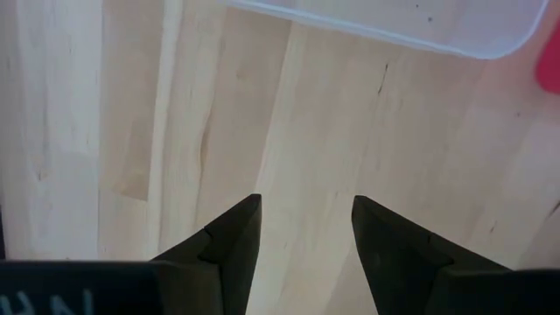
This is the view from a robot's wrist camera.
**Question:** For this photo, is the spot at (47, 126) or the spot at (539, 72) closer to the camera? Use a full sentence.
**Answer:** Between the spot at (47, 126) and the spot at (539, 72), the lens is nearest to the spot at (539, 72).

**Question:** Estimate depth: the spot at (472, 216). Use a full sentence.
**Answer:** Seen from the camera, the spot at (472, 216) lies at a depth of 23.2 cm.

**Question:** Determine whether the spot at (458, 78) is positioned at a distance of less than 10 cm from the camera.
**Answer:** no

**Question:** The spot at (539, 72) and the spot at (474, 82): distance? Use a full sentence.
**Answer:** The distance from the spot at (539, 72) to the spot at (474, 82) is 4.0 cm.

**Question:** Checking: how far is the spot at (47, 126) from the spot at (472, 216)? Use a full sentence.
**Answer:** The direct distance between the spot at (47, 126) and the spot at (472, 216) works out to 36.6 cm.

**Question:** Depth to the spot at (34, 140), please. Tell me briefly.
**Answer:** The spot at (34, 140) is at a depth of 24.4 cm.

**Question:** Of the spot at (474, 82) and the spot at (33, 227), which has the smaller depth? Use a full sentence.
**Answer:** For the spot at (474, 82) versus the spot at (33, 227), closer to the camera is the spot at (474, 82).

